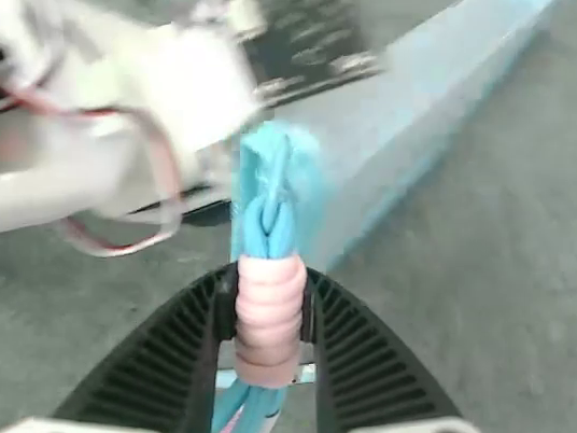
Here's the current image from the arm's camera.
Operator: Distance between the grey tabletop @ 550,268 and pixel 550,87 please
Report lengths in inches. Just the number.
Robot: 5.1
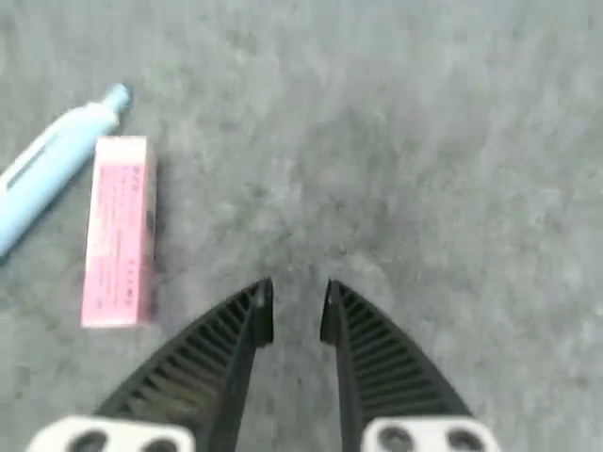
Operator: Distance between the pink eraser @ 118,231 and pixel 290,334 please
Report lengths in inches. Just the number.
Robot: 2.5
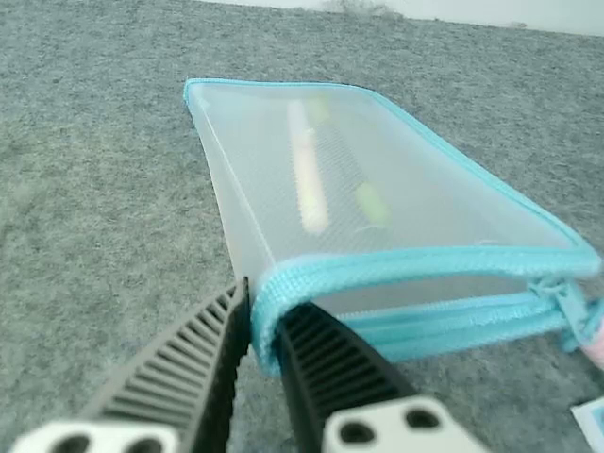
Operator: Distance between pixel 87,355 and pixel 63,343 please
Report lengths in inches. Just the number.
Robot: 0.5
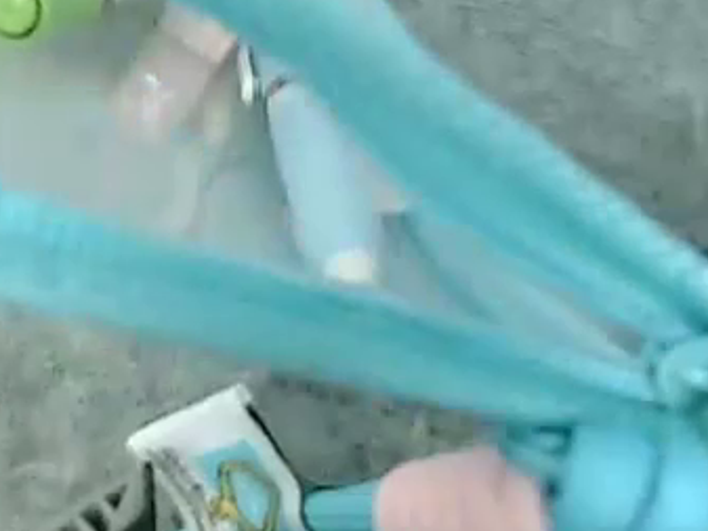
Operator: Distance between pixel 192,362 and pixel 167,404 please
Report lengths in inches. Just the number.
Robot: 0.4
